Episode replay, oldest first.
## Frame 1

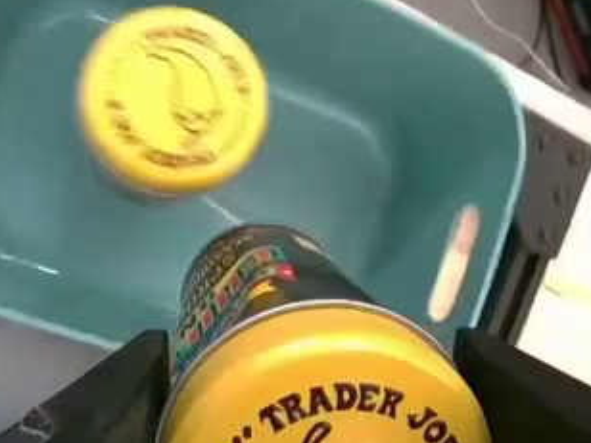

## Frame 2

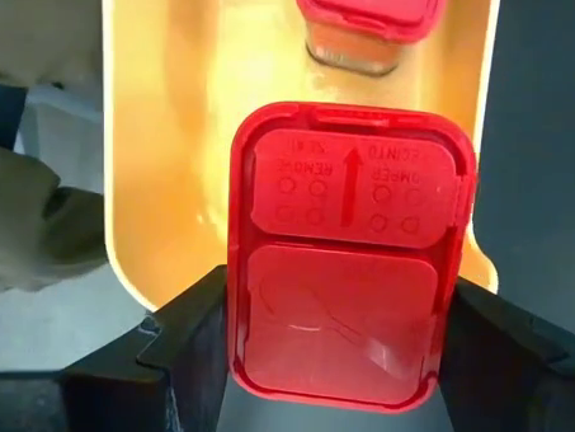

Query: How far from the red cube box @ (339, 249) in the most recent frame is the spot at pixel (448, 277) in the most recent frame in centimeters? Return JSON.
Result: {"value_cm": 2.3}
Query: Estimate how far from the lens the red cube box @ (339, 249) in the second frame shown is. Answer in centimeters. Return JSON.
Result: {"value_cm": 8.3}
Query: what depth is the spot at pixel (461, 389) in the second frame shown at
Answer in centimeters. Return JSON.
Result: {"value_cm": 8.1}
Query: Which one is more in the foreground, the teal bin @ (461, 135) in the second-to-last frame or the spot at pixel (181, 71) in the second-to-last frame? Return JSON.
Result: {"value": "spot at pixel (181, 71) in the second-to-last frame"}
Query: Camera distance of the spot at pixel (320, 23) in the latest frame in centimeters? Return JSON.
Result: {"value_cm": 13.7}
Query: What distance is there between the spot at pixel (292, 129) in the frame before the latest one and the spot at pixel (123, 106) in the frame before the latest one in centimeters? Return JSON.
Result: {"value_cm": 13.0}
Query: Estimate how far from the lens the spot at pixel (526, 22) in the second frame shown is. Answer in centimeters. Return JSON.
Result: {"value_cm": 19.7}
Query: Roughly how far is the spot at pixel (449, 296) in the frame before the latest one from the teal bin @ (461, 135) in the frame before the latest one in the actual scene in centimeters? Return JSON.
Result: {"value_cm": 6.5}
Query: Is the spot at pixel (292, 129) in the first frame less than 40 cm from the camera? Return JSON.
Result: {"value": true}
